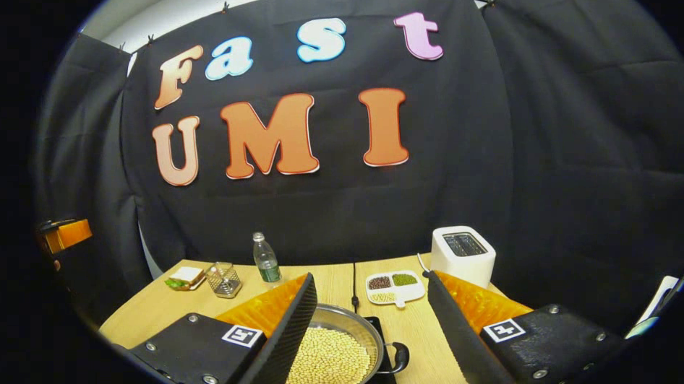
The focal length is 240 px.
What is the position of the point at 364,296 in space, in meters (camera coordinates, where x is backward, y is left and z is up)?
(-0.587, -0.056, -0.333)

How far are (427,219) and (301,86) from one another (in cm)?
71.9

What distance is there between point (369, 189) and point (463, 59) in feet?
2.381

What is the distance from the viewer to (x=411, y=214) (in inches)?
31.84

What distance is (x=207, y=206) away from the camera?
81.8 cm

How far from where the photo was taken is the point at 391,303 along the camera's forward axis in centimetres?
53.0

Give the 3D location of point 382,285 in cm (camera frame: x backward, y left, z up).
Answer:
(-61.1, -10.8, -30.7)

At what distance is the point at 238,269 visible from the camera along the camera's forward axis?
2.565 ft

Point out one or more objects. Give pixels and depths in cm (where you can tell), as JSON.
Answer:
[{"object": "wire basket", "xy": [223, 279]}, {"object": "cable", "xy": [353, 282]}, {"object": "black side handle", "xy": [399, 359]}, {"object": "white toaster", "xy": [460, 255], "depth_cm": 44.4}, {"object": "steel pot", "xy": [357, 323]}, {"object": "wooden table", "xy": [142, 311]}]

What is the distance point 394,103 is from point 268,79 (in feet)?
1.574

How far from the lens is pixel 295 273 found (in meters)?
0.751

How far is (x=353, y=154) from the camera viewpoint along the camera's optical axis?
779 millimetres

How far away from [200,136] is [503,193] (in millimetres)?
1231

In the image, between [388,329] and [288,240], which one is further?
[288,240]

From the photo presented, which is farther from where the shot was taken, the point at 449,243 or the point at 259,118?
the point at 259,118

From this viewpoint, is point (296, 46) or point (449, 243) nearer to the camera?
point (449, 243)

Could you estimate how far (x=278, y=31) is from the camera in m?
0.710

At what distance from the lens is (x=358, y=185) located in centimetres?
79.6
